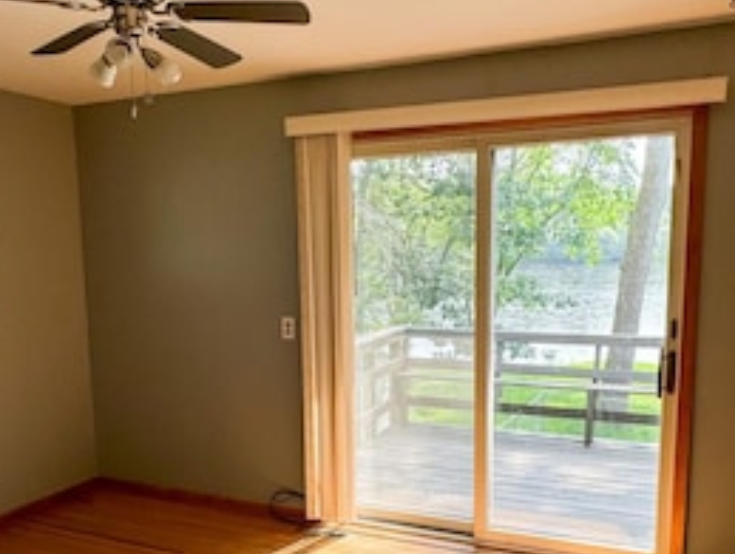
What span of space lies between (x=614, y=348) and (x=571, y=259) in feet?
1.47

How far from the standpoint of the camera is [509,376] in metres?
3.56

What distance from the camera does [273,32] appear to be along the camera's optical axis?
3104mm

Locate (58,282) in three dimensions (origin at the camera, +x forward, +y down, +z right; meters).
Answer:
(4.34, 0.06, -1.88)

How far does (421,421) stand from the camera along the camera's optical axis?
152 inches

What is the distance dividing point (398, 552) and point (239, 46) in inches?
99.0

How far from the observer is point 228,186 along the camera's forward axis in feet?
13.4

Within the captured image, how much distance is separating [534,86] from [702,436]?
1.70m

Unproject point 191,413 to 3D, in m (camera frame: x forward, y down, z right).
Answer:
(4.29, 0.85, -1.08)

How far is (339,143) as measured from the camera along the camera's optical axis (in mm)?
3738

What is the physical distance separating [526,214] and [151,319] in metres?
2.31

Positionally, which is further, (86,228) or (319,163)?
(86,228)

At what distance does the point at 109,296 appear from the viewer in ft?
14.7

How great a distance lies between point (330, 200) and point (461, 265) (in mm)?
746

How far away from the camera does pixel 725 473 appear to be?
3109 millimetres

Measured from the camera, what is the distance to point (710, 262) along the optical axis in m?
3.12

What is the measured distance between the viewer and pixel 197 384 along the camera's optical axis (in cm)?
426

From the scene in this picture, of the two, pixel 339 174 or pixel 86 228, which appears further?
pixel 86 228

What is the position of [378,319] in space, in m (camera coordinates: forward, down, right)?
(3.90, 0.26, 0.05)

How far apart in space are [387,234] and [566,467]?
4.87 ft

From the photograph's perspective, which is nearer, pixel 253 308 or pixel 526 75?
pixel 526 75
